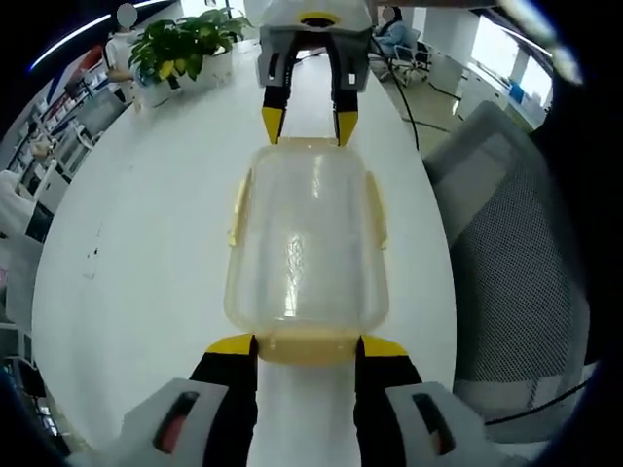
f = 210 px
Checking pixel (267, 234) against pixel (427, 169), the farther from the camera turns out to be pixel (427, 169).
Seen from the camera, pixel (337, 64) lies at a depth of 13.0 centimeters.
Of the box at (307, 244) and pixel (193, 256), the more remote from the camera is pixel (193, 256).
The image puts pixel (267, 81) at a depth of 14.3 centimeters.
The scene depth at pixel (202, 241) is 24.2 centimeters.
